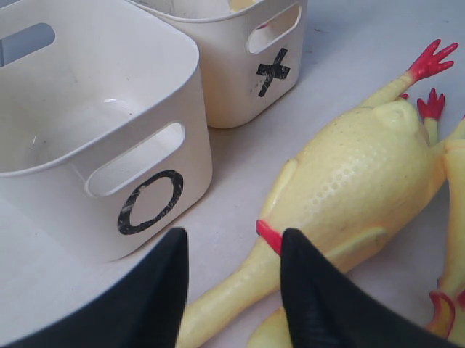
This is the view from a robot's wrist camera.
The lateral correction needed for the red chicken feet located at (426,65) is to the right.
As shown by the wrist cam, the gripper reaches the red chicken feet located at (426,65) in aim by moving up.
